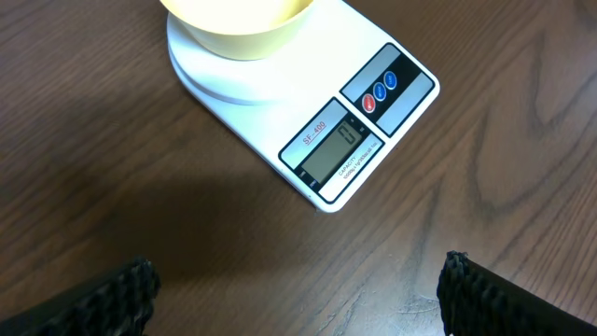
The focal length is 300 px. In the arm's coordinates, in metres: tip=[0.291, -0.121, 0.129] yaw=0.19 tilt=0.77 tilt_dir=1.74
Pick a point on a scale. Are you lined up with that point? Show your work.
Scale: at (322, 104)
Spot straight below the gripper: (294, 270)
Offset right in the image ≈ 0.020 m
Offset up in the image ≈ 0.124 m
Image right, in the arm's axes = (cos(yaw), sin(yaw)) = (cos(0.19), sin(0.19)) = (0.982, 0.189)
Image up, in the arm's axes = (-sin(yaw), cos(yaw)) = (-0.189, 0.982)
Move = offset right × image right + offset up × image up = 0.020 × (0.982, 0.189) + 0.124 × (-0.189, 0.982) = (-0.004, 0.126) m
New position = tip + move = (0.291, -0.121) + (-0.004, 0.126) = (0.287, 0.005) m
Distance to move = √((-0.004)² + 0.126²) = 0.126 m
Lined up (within 0.02 m)? 0.126 ≥ 0.02, so no
